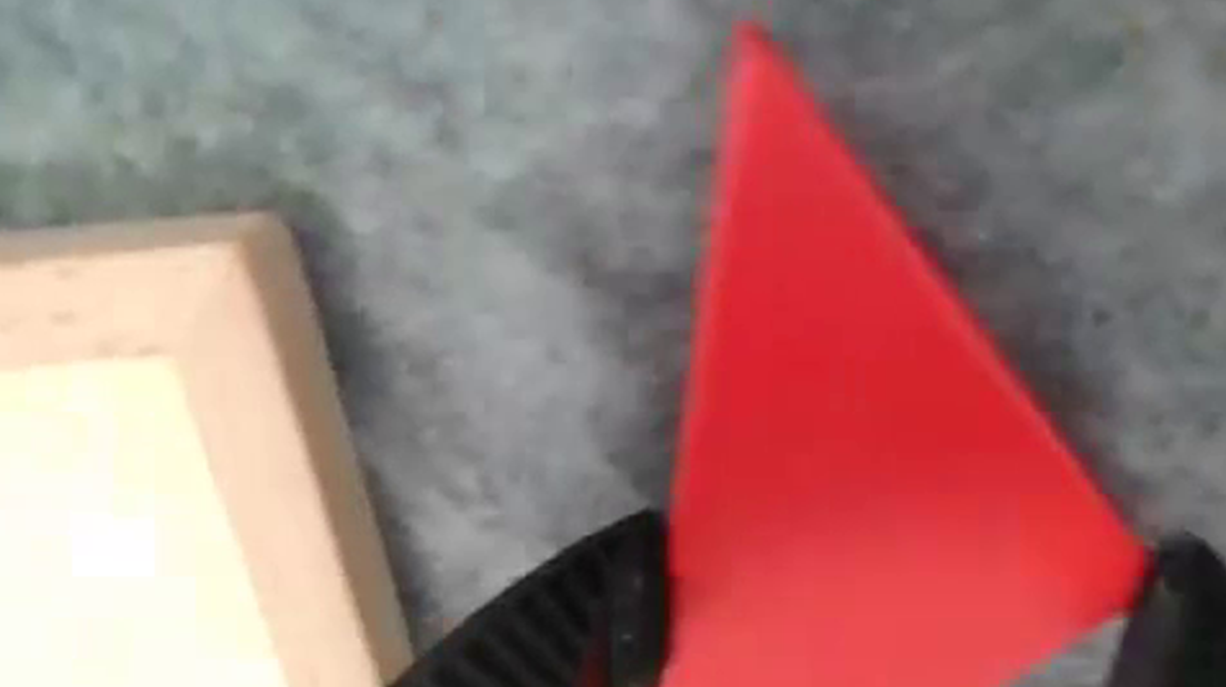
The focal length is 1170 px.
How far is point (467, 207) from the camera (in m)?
0.107
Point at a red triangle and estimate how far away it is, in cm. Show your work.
Position in the image: (889, 536)
Opposite edges: (682, 459), (1109, 506)
Apparent size = √((1109 - 682)² + (506 - 459)²) = 430 px
Physical size ≈ 4.0 cm
Depth = focal length · physical size / apparent size = 1170 · 4.0 / 430 = 10.9 cm
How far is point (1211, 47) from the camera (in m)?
0.097
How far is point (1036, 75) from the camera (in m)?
0.099
